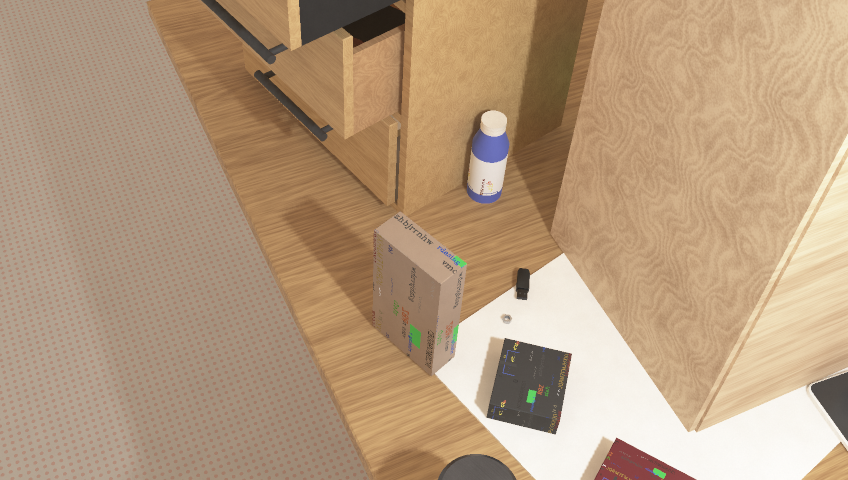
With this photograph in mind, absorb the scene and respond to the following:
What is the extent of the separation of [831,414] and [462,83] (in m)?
0.53

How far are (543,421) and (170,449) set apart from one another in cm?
115.5

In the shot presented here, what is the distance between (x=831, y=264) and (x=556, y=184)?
449 millimetres

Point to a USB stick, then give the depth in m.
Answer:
(522, 283), 1.119 m

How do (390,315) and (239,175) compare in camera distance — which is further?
(239,175)

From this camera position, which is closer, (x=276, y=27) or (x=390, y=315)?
(x=276, y=27)

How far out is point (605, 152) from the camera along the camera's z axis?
1.00 meters

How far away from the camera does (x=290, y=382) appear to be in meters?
2.05

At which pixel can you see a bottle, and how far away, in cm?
(488, 158), 114.9 cm

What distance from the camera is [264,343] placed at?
82.86 inches

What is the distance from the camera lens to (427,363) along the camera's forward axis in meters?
1.03

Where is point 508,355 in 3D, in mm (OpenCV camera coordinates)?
(89, 122, 1031)

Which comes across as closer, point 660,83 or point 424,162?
point 660,83

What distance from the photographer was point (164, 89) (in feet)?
8.52

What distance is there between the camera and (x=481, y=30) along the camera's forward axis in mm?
1046

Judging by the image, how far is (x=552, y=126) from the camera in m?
1.29

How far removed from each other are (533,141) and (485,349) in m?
0.34

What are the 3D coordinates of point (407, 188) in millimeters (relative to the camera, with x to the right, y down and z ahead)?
(-19, -61, 1151)

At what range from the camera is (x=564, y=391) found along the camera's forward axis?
1.01 metres
